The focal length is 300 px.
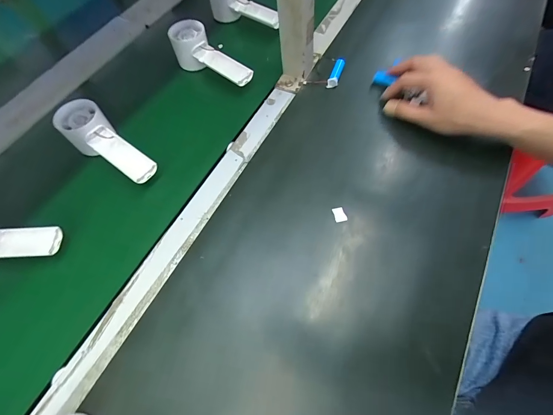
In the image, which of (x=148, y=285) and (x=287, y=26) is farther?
(x=287, y=26)

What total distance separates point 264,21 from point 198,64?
0.149m

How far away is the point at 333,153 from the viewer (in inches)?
18.91

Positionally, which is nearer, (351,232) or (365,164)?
(365,164)

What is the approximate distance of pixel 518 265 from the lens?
3.328ft

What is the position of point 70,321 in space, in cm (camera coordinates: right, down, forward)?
(-32.9, 18.2, 48.0)

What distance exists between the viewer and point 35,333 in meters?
0.447

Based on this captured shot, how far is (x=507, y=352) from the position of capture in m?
0.402

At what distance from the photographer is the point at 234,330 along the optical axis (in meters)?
0.539

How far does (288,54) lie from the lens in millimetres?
435

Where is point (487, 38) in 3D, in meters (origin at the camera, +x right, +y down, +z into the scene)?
(0.492, -0.395, 0.700)

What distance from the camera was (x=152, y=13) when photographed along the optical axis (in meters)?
0.632

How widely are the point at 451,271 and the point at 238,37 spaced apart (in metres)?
0.606

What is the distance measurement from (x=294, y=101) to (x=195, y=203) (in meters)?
0.214

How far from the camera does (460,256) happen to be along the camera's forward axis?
544 mm

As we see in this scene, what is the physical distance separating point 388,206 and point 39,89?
2.076ft

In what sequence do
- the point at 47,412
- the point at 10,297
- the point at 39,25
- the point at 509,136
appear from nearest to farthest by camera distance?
1. the point at 47,412
2. the point at 509,136
3. the point at 10,297
4. the point at 39,25

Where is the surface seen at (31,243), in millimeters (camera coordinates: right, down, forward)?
(-281, 41, 342)

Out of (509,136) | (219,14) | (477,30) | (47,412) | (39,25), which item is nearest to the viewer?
(47,412)

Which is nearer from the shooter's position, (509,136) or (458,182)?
(509,136)

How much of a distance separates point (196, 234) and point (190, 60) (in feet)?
1.006

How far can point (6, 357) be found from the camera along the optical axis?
41.9 cm

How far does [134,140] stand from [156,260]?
0.443 m
